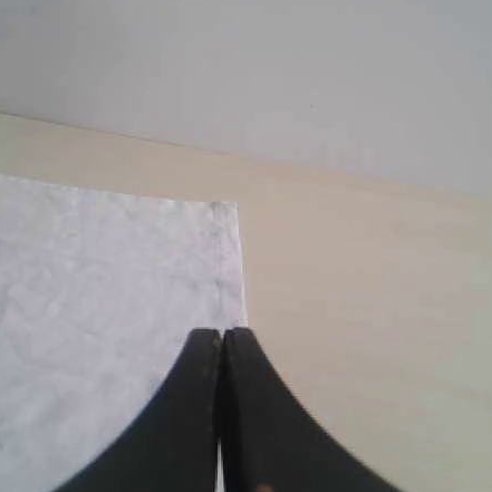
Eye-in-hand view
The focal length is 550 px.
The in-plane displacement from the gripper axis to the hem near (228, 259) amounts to 1 cm right and 12 cm down.
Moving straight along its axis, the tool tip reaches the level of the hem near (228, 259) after 32 cm.
